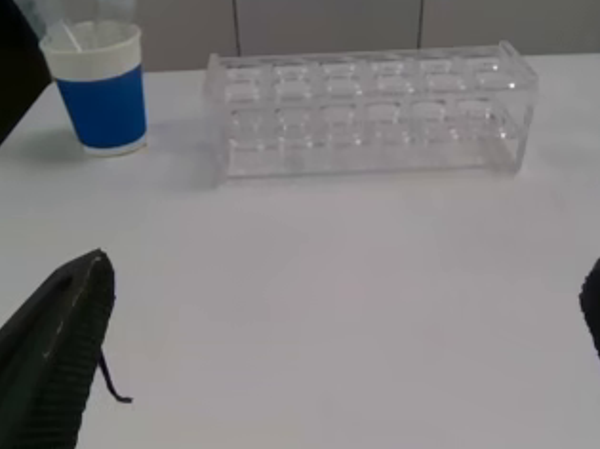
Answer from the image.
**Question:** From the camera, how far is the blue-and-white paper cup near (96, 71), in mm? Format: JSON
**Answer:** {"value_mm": 468}

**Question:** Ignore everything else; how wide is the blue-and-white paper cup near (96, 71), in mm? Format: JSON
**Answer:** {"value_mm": 66}

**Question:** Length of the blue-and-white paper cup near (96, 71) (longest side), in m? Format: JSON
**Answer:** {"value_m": 0.11}

